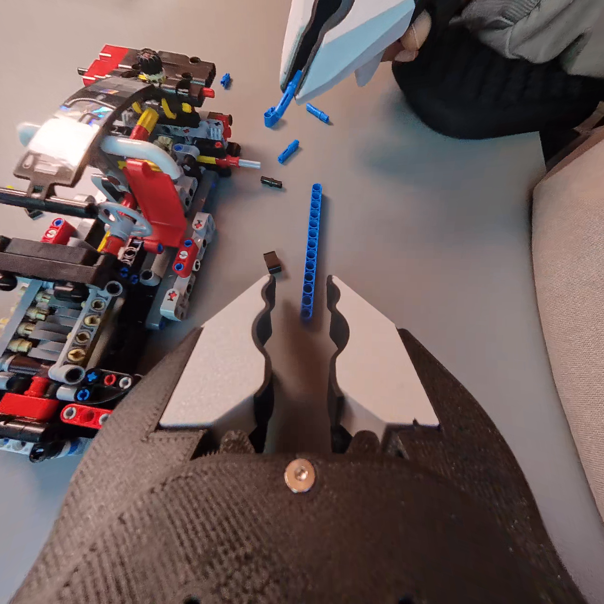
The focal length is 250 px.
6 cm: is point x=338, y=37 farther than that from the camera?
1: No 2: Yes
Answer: 2
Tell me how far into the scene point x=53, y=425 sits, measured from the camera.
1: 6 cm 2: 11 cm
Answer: 2
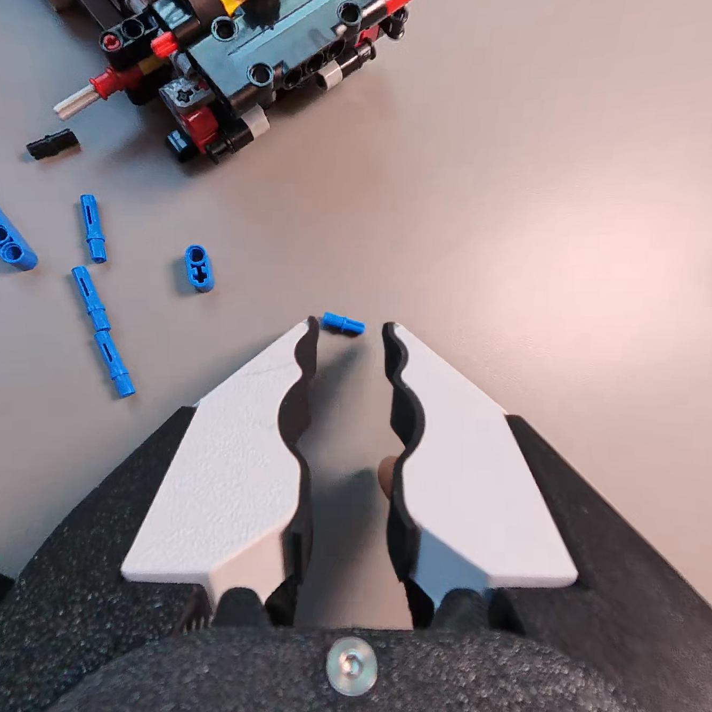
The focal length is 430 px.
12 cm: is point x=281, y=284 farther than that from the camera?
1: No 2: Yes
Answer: 2
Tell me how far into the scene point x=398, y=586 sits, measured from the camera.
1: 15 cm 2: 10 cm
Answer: 1
